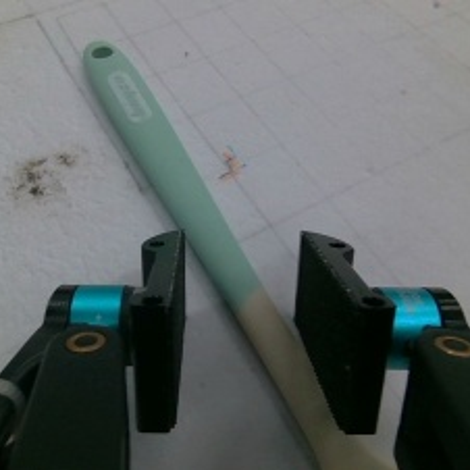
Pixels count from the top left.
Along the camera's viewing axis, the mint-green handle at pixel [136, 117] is 13.8 cm out.
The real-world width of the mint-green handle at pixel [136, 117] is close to 1.3 cm.
